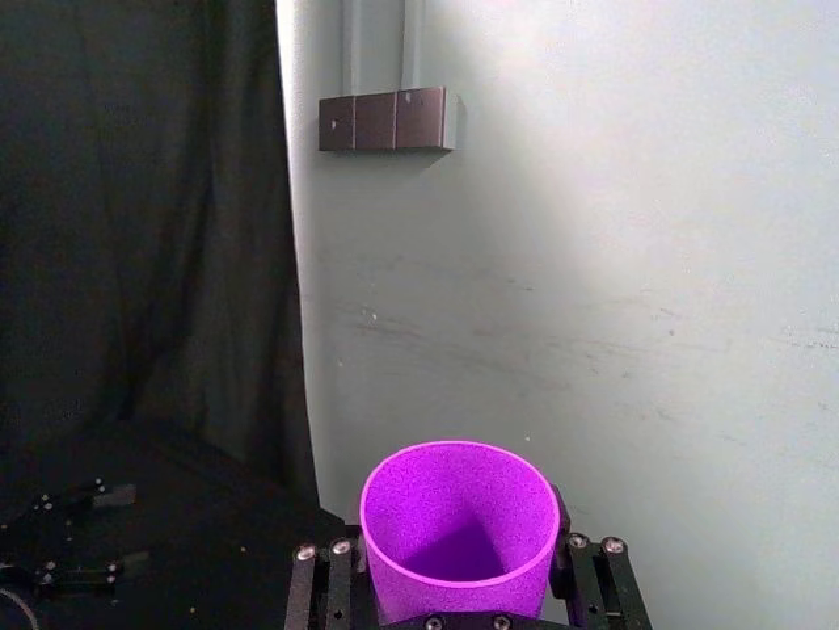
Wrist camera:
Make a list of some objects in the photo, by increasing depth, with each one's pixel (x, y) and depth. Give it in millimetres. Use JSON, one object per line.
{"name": "brown wall switch", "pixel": [425, 117], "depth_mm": 771}
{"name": "brown wall switch", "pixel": [375, 114], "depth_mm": 821}
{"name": "black curtain", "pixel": [147, 257], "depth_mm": 851}
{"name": "brown wall switch", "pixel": [336, 116], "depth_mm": 869}

